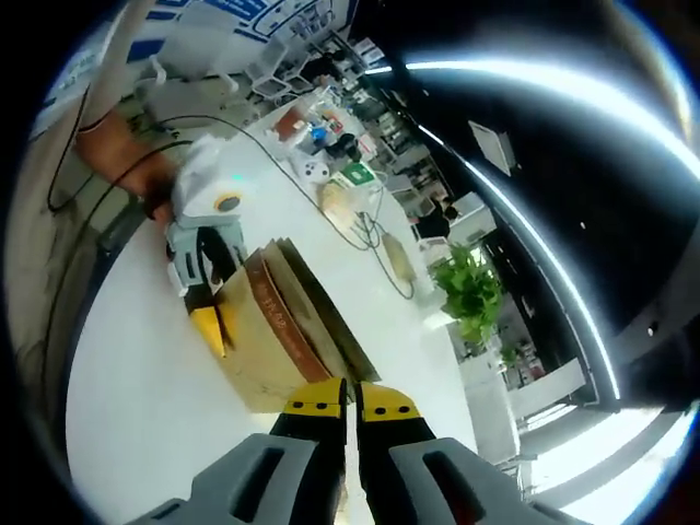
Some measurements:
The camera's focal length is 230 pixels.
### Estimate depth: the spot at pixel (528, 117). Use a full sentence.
The z-distance from the camera to the spot at pixel (528, 117) is 188.2 cm.

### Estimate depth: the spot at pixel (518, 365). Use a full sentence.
The z-distance from the camera to the spot at pixel (518, 365) is 416.9 cm.

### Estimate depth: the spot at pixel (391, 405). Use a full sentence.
The z-distance from the camera to the spot at pixel (391, 405) is 8.0 cm.

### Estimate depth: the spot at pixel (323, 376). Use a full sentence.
The z-distance from the camera to the spot at pixel (323, 376) is 14.2 cm.

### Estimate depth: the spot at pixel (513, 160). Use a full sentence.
The z-distance from the camera to the spot at pixel (513, 160) is 286.9 cm.

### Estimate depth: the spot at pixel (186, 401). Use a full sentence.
The z-distance from the camera to the spot at pixel (186, 401) is 15.2 cm.

